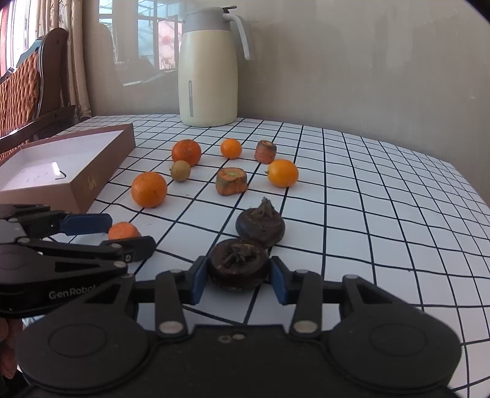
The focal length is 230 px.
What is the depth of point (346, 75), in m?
0.421
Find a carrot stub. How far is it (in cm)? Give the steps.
Pixel: (230, 178)
Edges: (215, 181), (247, 180)
Size in the image = sqrt((247 - 215)^2 + (181 - 180)^2) = 32 px
True size ≈ 3.4 cm
Depth = focal length * true size / size in the image = 230 * 3.4 / 32 = 24.4 cm
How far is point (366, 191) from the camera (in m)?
0.271
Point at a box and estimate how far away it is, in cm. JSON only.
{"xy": [63, 171], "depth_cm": 31.1}
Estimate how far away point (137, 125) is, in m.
0.506
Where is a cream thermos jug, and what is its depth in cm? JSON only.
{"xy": [208, 69], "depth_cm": 39.4}
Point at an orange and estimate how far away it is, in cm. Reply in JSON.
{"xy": [148, 187], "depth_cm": 22.0}
